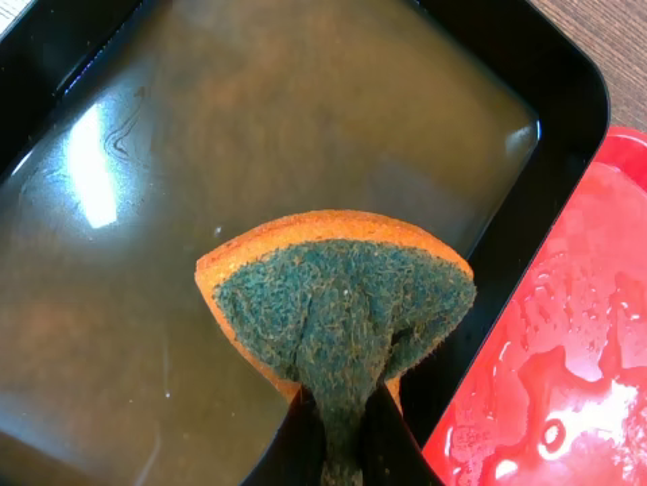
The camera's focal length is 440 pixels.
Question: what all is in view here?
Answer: A sponge with a green scrubby side, a black tray, a wet red tray or plate, a bit of wood-grain surface and the dark gripper tips.

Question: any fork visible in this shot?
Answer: No, there's no fork in view.

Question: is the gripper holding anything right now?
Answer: Yes, it's pinching an orange sponge with a green scouring side.

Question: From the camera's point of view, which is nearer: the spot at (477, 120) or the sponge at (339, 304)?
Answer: The sponge at (339, 304), by the look of it.

